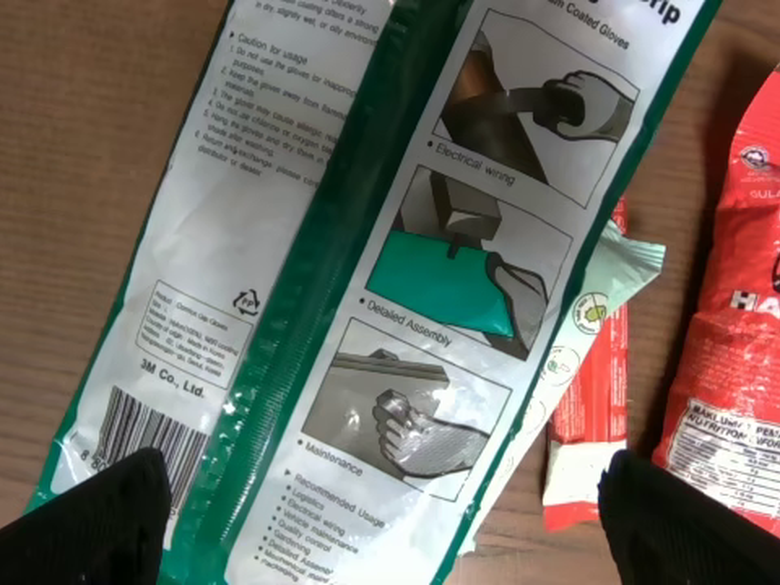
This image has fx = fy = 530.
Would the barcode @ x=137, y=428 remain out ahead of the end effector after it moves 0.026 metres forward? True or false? true
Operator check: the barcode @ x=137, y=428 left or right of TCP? I'd say left.
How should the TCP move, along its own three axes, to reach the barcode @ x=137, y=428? It's 0.074 metres left, 0.035 metres down and 0.055 metres forward.
